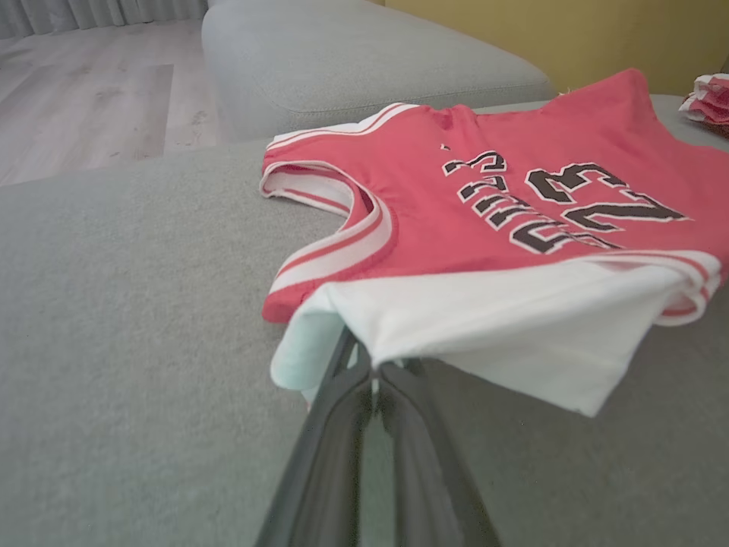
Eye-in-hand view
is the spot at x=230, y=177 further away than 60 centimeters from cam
No
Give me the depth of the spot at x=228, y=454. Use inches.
The spot at x=228, y=454 sits about 5.6 inches away.
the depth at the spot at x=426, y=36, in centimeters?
The camera is 77.8 centimeters from the spot at x=426, y=36.
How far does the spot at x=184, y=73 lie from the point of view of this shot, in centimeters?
181.6 centimeters from the camera.
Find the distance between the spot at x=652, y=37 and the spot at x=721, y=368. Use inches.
Around 27.3 inches, point to point.
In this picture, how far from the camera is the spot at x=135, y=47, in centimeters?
Maybe 223.5 centimeters.
